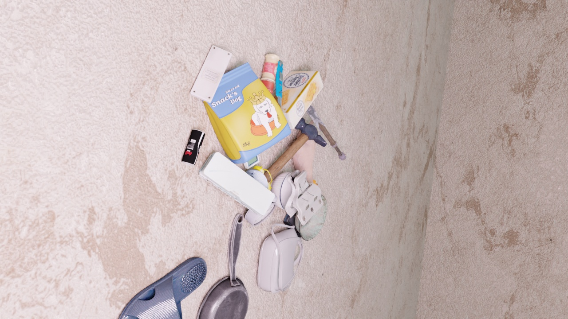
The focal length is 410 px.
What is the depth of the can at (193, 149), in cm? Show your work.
Edges: (199, 130), (187, 162)
Physical span ≈ 7.9 cm
Span in the image = √((199 - 187)² + (162 - 130)²) = 34 px
Depth = focal length × physical span / span in the image = 410 × 7.9 / 34 = 95.3 cm
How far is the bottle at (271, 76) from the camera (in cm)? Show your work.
Edges: (275, 54), (269, 91)
Physical span ≈ 10.5 cm
Span in the image = √((275 - 269)² + (91 - 54)²) = 37 px
Depth = focal length × physical span / span in the image = 410 × 10.5 / 37 = 116.4 cm
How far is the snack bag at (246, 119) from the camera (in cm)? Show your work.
Edges: (223, 75), (269, 148)
Physical span ≈ 21.0 cm
Span in the image = √((269 - 223)² + (148 - 75)²) = 86 px
Depth = focal length × physical span / span in the image = 410 × 21.0 / 86 = 100.1 cm
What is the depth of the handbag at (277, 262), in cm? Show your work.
Edges: (291, 225), (266, 290)
Physical span ≈ 21.8 cm
Span in the image = √((291 - 266)² + (290 - 225)²) = 70 px
Depth = focal length × physical span / span in the image = 410 × 21.8 / 70 = 127.7 cm
